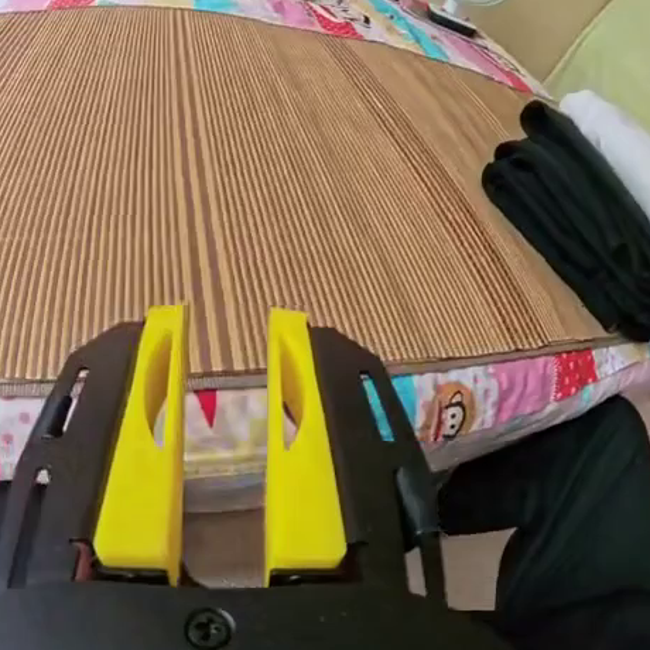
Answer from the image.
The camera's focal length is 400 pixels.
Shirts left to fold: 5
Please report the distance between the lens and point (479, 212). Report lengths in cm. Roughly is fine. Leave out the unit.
55

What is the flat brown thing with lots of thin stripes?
A striped mat

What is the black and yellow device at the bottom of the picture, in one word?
Gripper

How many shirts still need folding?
There are 5 shirts left to fold.

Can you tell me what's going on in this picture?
A black gripper with yellow fingers is held in front of a bed covered with a brown striped mat, with folded black and white cloth lying on the right.

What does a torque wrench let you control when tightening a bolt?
How much torque is applied

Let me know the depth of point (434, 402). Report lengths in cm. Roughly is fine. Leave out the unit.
36

